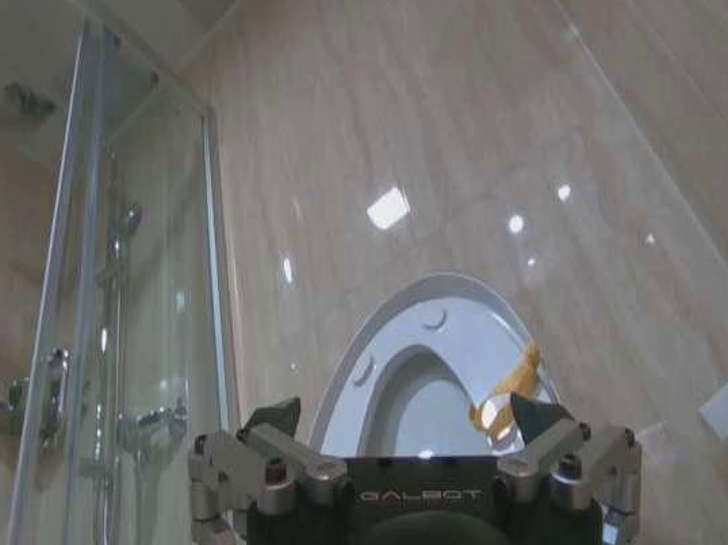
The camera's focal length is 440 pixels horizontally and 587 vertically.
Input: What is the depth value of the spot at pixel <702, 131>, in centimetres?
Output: Somewhere near 49.4 centimetres.
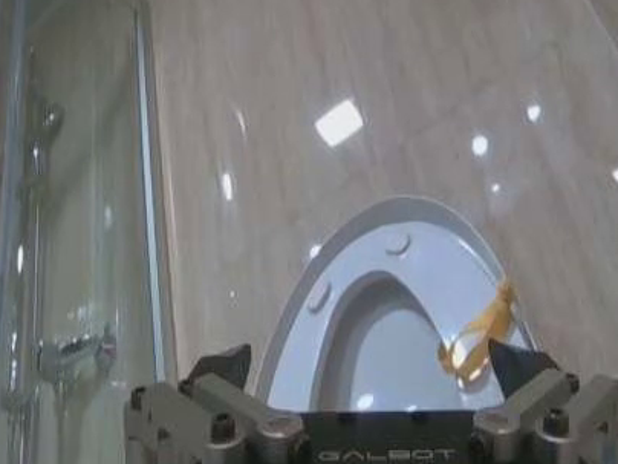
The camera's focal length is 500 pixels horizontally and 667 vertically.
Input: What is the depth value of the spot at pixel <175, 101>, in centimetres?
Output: Somewhere near 149.0 centimetres.
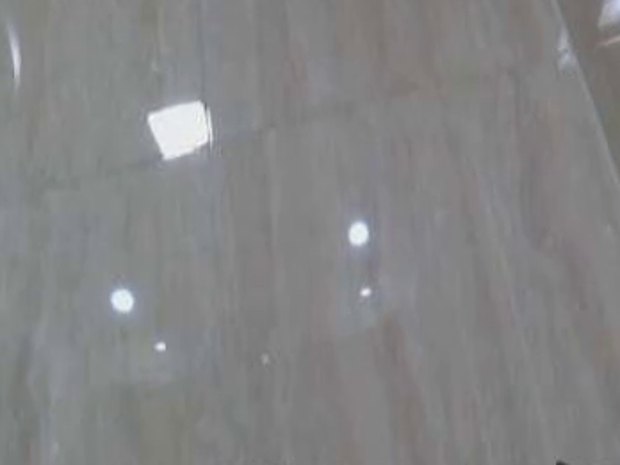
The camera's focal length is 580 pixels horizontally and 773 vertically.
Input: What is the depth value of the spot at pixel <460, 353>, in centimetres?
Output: Somewhere near 57.5 centimetres.
